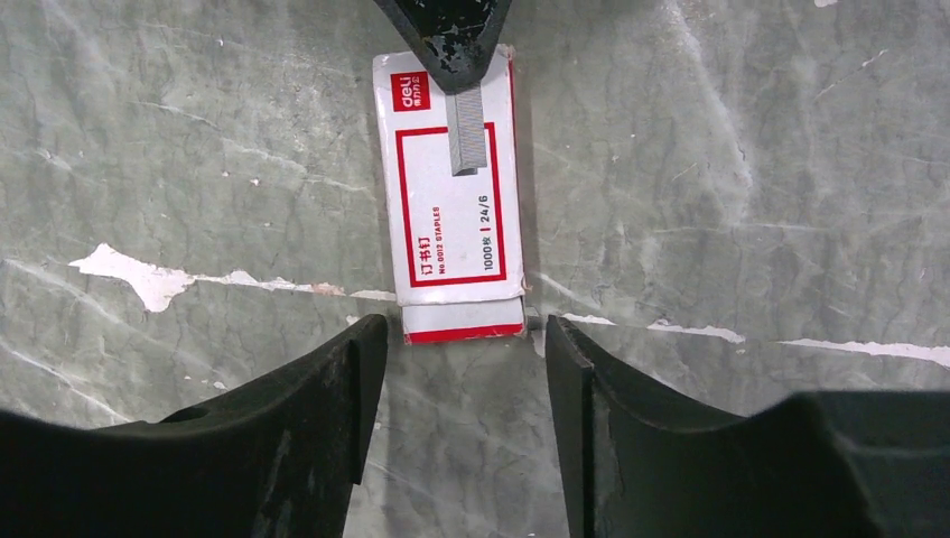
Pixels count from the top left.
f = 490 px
Projected onto the approach axis, the distance from the fingertips to the small red-and-white cardboard box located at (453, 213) comes to 1.8 centimetres.
Relative to the jaws, the side-to-side position of the small red-and-white cardboard box is 0.3 centimetres left.
